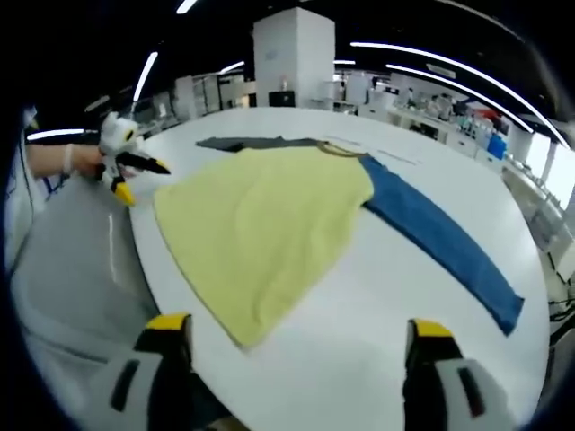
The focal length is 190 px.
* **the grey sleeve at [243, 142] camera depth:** 51.9 cm
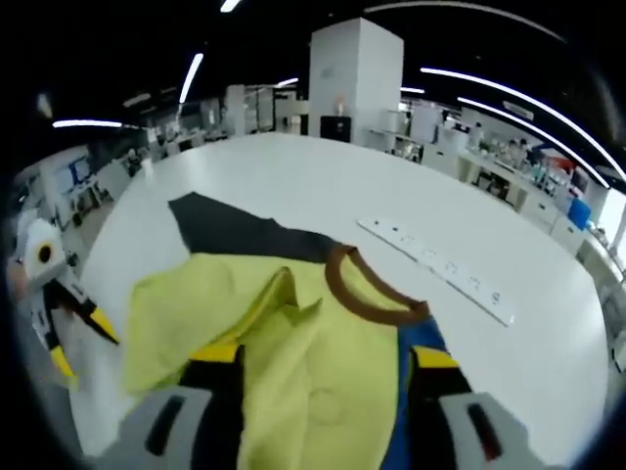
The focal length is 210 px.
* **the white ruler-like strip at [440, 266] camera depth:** 26.9 cm
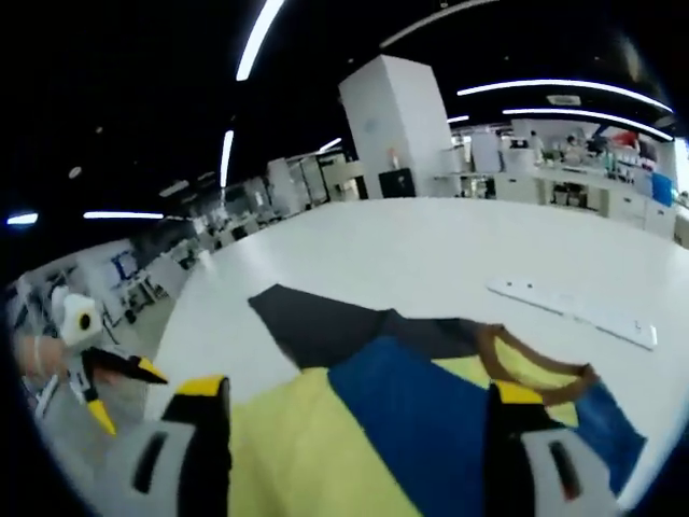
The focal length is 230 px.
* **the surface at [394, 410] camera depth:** 17.4 cm
